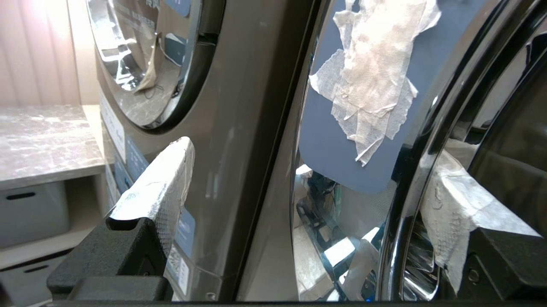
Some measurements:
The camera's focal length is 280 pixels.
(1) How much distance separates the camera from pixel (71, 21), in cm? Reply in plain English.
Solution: The distance between the lens and pixel (71, 21) is 109.5 cm.
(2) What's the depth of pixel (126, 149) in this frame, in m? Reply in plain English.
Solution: The camera sees pixel (126, 149) at a depth of 0.584 m.
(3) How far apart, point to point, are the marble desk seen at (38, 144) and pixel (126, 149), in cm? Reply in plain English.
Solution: In the real scene, the marble desk seen at (38, 144) and pixel (126, 149) are separated by 67.2 cm, point to point.
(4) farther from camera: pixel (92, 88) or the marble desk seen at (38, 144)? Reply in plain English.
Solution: Of pixel (92, 88) and the marble desk seen at (38, 144), the one sitting further away is pixel (92, 88).
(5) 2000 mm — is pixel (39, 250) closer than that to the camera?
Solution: Yep
